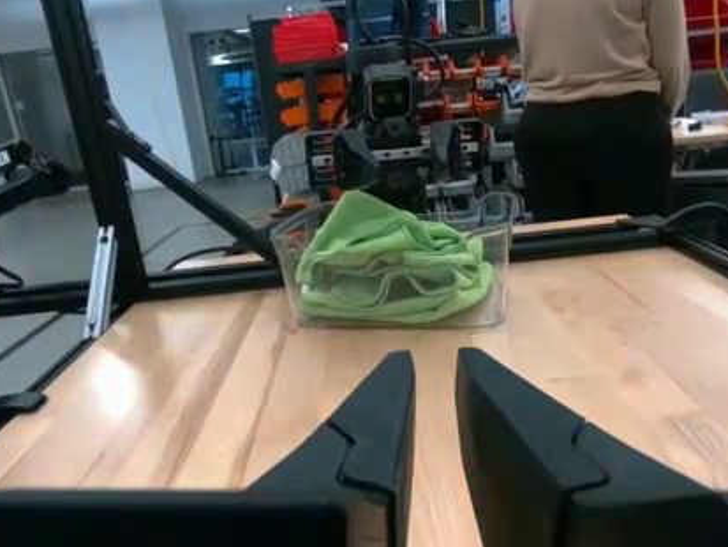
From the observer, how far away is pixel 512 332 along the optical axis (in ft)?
1.820

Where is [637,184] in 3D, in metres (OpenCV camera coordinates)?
(0.724, -0.236, 1.491)

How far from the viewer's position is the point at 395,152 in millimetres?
585

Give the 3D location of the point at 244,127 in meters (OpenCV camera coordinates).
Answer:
(-1.189, -1.447, 5.710)

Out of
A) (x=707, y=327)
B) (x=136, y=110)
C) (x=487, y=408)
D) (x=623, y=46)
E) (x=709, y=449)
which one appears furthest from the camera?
(x=136, y=110)

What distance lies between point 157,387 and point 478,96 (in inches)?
80.41

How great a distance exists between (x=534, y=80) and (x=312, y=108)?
128.5 centimetres

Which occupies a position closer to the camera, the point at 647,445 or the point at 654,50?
the point at 647,445

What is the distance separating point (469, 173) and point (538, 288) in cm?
16.2

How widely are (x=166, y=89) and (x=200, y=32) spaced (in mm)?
629

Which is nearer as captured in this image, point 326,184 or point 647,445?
point 647,445

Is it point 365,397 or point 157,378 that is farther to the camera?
point 157,378

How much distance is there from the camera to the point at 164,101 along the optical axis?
18.424 feet

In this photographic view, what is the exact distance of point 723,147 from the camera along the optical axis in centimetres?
229.2

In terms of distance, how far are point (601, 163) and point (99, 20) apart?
5420mm

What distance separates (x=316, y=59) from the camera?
2506 mm

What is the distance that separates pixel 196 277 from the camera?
31.44 inches

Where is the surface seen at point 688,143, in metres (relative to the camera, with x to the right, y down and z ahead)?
(1.215, -0.485, 2.098)

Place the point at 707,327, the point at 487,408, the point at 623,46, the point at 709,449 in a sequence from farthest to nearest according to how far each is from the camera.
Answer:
the point at 623,46 → the point at 707,327 → the point at 709,449 → the point at 487,408

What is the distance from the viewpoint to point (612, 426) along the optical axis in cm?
39.5

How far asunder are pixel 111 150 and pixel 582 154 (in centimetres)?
121.1

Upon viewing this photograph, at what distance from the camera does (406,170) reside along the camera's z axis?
1.950 ft

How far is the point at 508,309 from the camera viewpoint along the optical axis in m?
0.614
